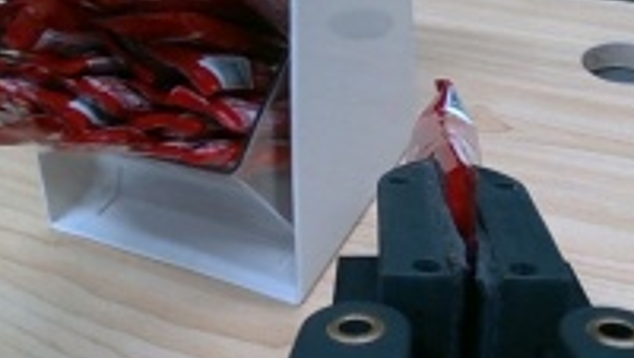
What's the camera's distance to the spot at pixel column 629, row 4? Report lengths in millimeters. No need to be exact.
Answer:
about 451 mm
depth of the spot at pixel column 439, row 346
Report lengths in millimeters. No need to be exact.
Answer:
about 79 mm
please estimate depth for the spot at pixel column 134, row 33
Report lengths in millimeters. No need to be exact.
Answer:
about 225 mm
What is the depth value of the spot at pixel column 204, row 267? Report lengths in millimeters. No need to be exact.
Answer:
about 302 mm
